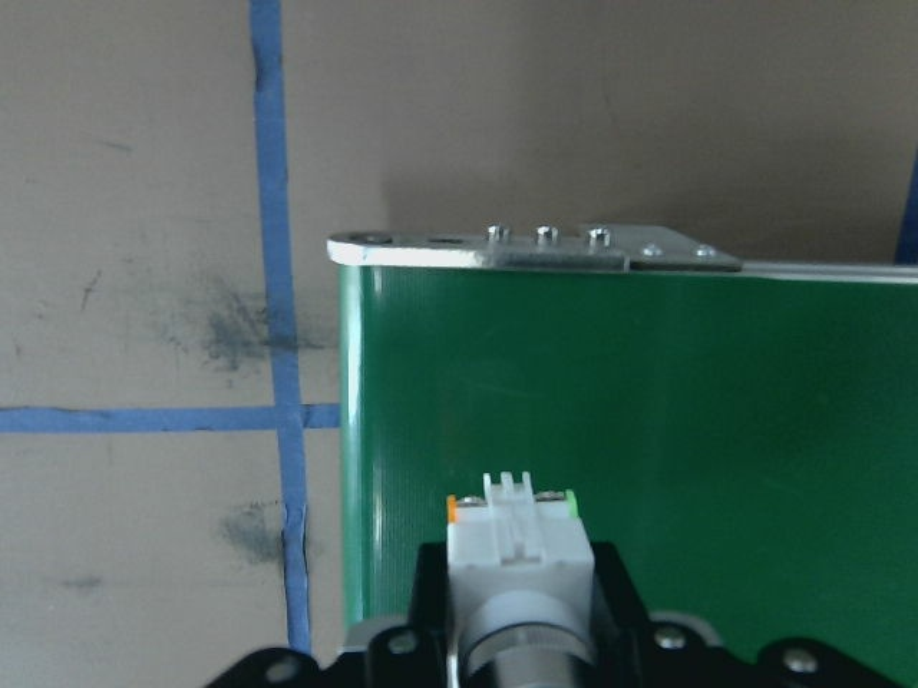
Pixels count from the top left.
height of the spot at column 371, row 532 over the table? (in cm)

approx. 7.1 cm

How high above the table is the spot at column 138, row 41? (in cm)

approx. 0.0 cm

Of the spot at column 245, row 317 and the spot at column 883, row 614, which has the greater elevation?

the spot at column 883, row 614

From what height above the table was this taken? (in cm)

approx. 24.9 cm

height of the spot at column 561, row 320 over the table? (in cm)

approx. 7.2 cm

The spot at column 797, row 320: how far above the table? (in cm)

approx. 7.1 cm

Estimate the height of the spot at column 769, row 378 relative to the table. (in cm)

approx. 7.1 cm

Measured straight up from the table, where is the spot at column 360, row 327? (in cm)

approx. 7.2 cm

